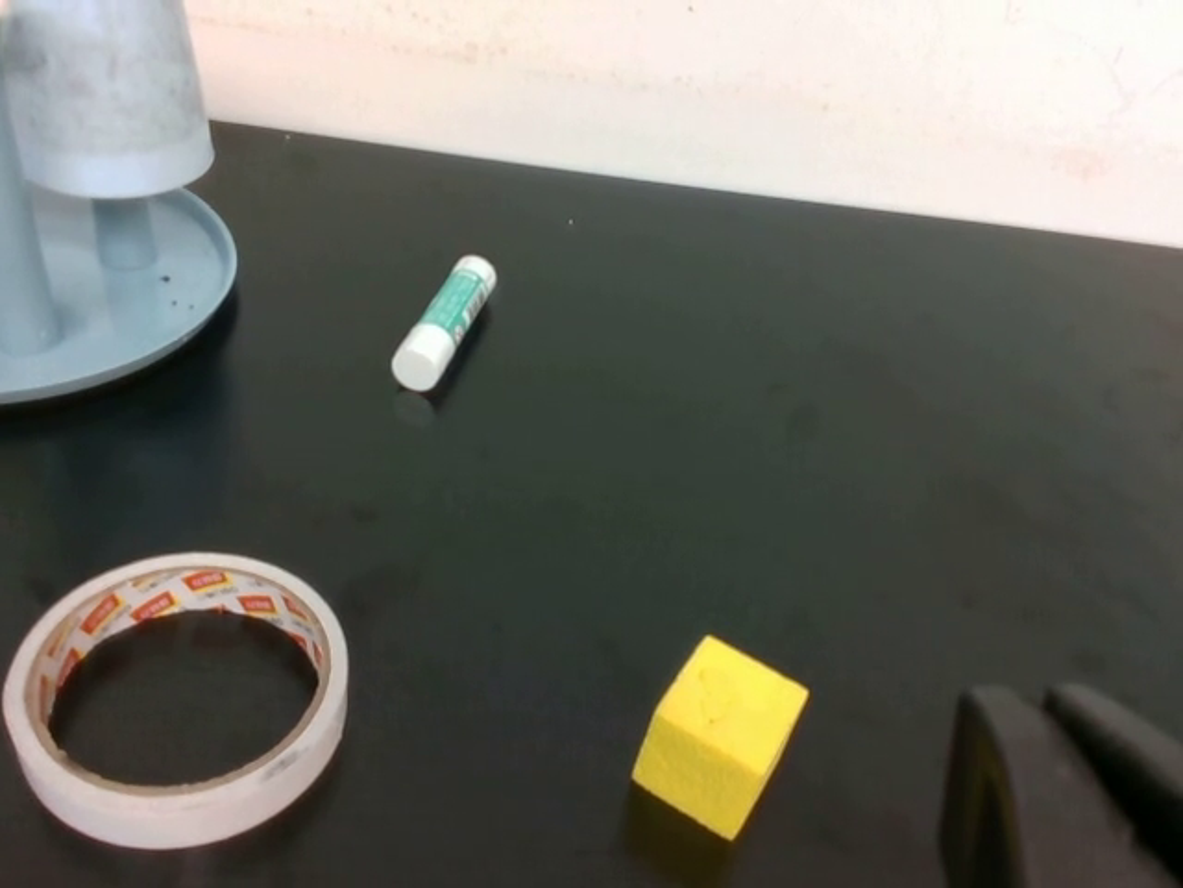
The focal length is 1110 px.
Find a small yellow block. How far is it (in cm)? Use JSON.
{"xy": [725, 720], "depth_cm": 33.8}
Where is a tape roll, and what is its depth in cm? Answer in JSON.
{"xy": [215, 809], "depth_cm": 31.3}
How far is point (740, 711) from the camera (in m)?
0.34
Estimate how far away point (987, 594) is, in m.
0.45
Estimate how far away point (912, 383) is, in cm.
55.6
